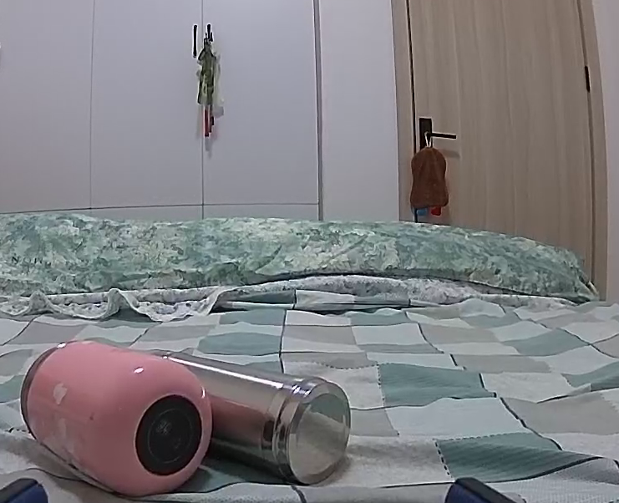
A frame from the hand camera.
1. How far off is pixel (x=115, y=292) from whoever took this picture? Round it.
101 cm
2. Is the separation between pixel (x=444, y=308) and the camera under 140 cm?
Yes
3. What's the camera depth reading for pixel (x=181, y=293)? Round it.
107 cm
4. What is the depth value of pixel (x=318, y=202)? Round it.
234 cm
